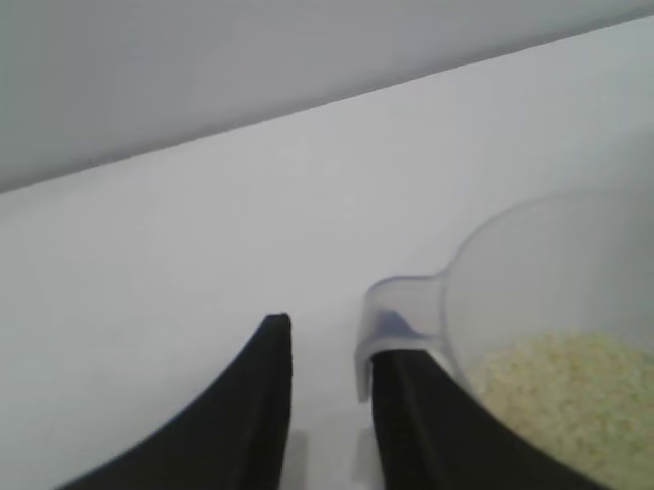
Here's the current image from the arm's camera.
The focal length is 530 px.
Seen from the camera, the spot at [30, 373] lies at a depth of 20.4 cm.
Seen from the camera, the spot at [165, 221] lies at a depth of 26.6 cm.
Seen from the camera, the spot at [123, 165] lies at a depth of 31.4 cm.
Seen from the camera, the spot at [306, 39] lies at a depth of 32.1 cm.
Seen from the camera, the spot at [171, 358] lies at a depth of 20.0 cm.
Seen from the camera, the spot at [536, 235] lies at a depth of 22.1 cm.
